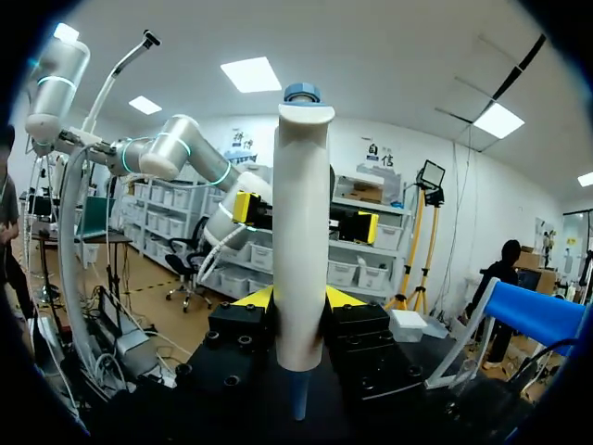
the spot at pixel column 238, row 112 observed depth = 277.1 centimeters.
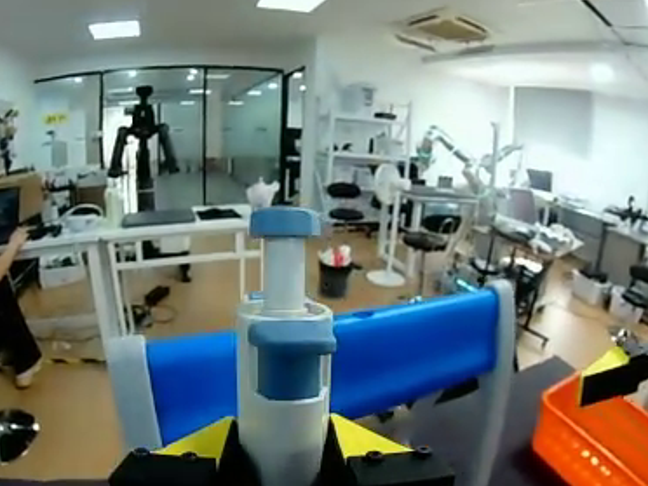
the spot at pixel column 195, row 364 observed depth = 17.8 centimeters.
